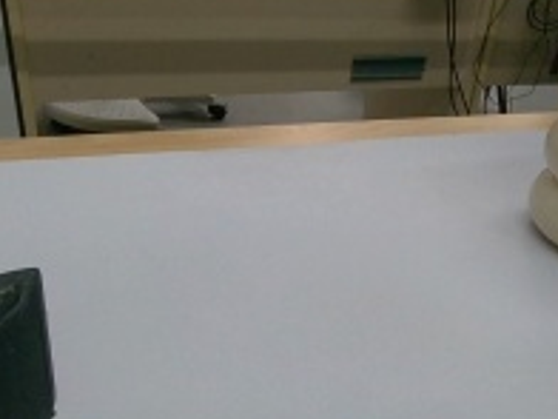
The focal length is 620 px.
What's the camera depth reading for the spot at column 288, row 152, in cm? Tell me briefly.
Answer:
Close to 44 cm.
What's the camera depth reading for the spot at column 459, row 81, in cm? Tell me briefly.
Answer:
Close to 174 cm.
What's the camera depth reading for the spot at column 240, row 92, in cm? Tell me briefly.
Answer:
Close to 156 cm.
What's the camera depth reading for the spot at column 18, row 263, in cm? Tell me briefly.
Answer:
Close to 29 cm.
